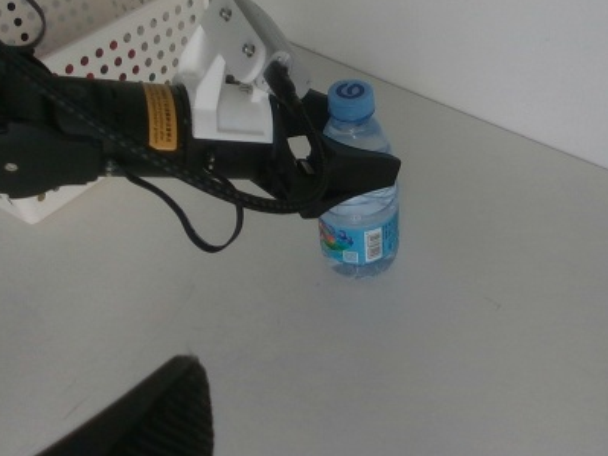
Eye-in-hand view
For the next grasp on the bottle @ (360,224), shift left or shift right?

left

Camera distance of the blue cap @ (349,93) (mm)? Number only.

444

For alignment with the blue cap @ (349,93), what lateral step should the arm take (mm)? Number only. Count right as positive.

-31

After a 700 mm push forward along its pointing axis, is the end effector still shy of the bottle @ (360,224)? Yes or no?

No.

